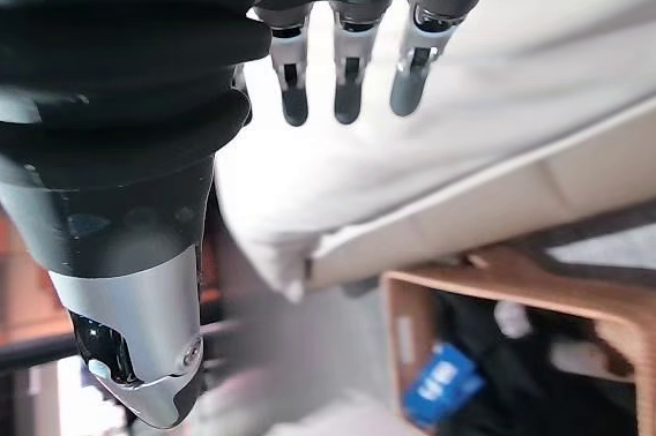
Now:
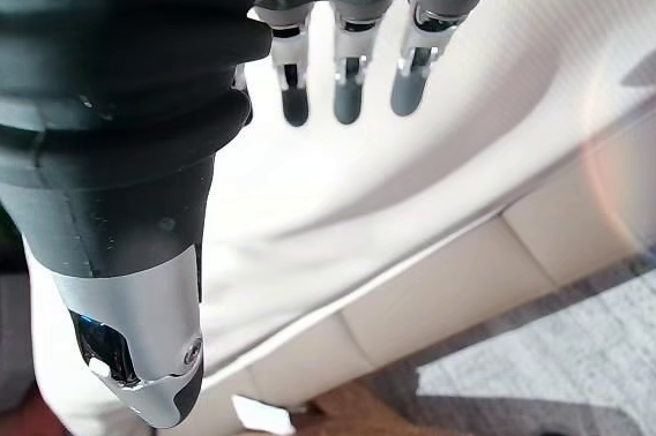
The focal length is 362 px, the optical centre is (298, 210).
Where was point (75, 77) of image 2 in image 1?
on the gripper
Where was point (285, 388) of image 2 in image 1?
[452, 234]
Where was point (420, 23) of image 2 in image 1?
on the gripper
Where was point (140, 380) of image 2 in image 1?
on the gripper
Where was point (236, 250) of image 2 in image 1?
[455, 79]
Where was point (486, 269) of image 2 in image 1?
out of view
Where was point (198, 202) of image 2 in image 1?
on the gripper
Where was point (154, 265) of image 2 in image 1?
on the gripper
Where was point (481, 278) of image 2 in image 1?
out of view
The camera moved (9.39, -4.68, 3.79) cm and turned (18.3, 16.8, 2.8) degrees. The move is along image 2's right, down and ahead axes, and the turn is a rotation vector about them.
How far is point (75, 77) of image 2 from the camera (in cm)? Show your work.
In image 1: it moves with the camera, so can't triangulate
Estimated depth ≈ 4.3 cm
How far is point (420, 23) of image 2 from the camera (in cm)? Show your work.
In image 1: it moves with the camera, so can't triangulate
Estimated depth ≈ 13.1 cm
